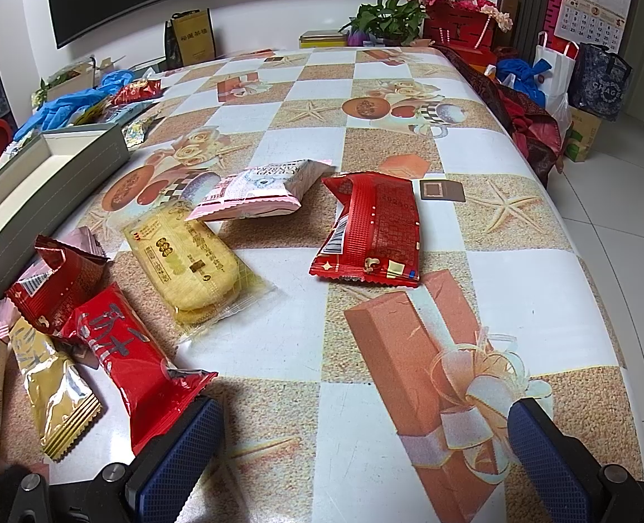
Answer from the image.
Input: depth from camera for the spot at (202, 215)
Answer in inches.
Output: 6 in.
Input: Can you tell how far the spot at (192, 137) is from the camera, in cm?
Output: 26 cm.
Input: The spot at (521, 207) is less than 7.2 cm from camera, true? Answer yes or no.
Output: No.
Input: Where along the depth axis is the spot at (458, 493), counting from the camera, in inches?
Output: 3 in.
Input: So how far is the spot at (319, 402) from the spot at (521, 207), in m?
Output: 0.15 m.
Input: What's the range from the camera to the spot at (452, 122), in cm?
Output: 24 cm.
